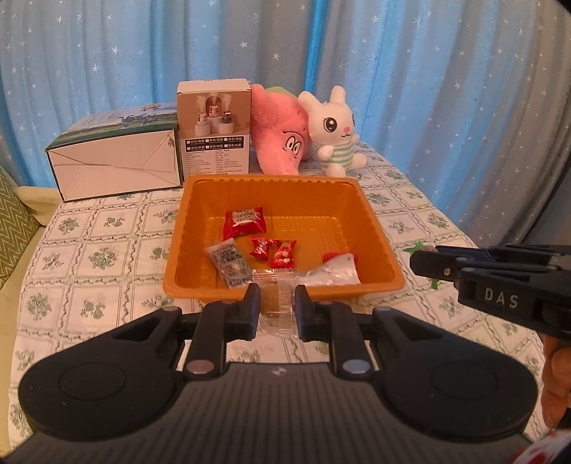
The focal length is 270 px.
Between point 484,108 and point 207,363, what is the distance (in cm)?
107.7

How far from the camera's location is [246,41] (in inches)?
23.00

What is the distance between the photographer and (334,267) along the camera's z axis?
0.323 m

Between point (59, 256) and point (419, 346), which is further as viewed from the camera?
point (59, 256)

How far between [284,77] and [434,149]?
56.5 cm

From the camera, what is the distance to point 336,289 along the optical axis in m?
0.273

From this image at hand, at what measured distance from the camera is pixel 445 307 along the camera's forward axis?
32.8 centimetres

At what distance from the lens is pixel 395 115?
0.736 metres

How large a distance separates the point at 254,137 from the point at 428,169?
66.5cm

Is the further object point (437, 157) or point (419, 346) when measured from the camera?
point (437, 157)

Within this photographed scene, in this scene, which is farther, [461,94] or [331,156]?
[461,94]

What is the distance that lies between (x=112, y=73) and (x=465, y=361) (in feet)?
2.993

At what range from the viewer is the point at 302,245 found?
399 millimetres

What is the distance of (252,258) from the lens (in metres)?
0.369

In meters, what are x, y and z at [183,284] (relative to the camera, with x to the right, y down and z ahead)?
(-0.106, 0.066, 0.280)

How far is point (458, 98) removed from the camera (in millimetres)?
633

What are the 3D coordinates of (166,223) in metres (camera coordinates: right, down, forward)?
(-0.184, -0.004, 0.412)
